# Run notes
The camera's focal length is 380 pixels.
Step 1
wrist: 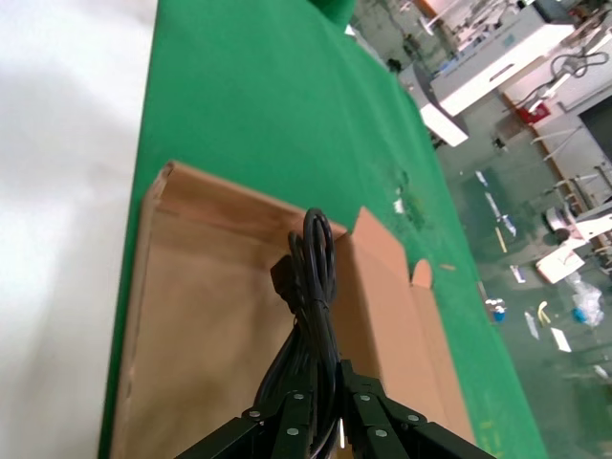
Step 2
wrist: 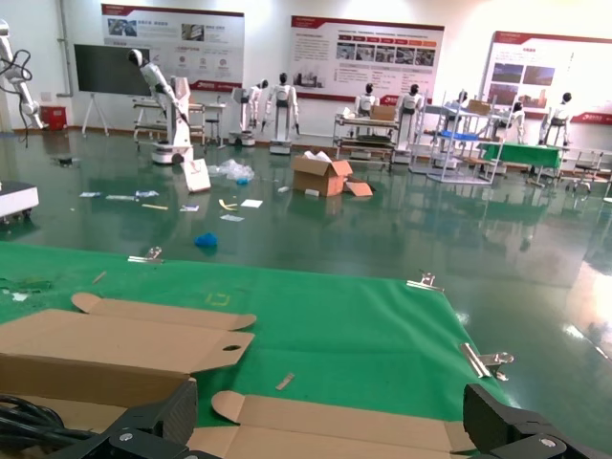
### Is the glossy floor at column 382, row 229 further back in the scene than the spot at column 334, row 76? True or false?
False.

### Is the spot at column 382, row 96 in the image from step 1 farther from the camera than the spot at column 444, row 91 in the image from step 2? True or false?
False.

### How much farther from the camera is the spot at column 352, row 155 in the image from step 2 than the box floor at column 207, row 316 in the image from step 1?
598.1 centimeters.

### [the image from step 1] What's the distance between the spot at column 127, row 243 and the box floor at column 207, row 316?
Approximately 7.5 centimeters.

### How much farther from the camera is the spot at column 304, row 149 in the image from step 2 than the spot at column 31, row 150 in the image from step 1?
615.8 centimeters.

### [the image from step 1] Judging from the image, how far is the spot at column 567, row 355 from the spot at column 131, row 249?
Approximately 384.3 centimeters.

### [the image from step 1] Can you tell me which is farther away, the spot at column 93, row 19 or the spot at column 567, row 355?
The spot at column 567, row 355.

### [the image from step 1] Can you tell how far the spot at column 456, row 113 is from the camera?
Approximately 293.3 centimeters.

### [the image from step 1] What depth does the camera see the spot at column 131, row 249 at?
Approximately 25.4 centimeters.

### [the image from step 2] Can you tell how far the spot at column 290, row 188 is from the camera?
Approximately 456.2 centimeters.

